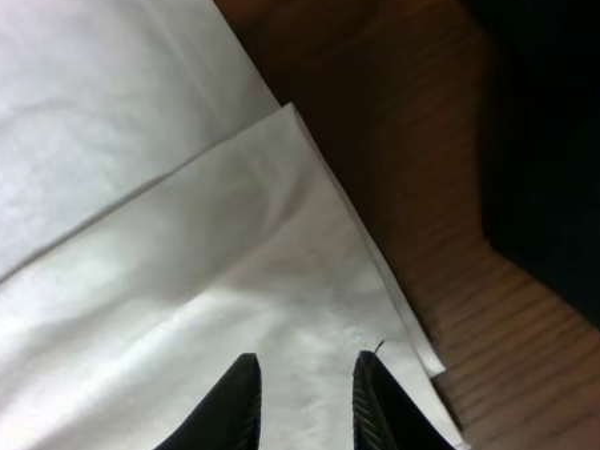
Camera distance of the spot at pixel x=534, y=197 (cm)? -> approximately 12.0 centimeters
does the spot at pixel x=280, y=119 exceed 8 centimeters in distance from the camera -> yes
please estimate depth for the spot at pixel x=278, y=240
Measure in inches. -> approximately 5.6 inches
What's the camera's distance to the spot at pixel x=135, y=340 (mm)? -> approximately 145 millimeters
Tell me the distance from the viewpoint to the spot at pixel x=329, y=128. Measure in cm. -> approximately 14.2 centimeters
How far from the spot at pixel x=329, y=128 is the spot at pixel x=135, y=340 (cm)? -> approximately 9.6 centimeters
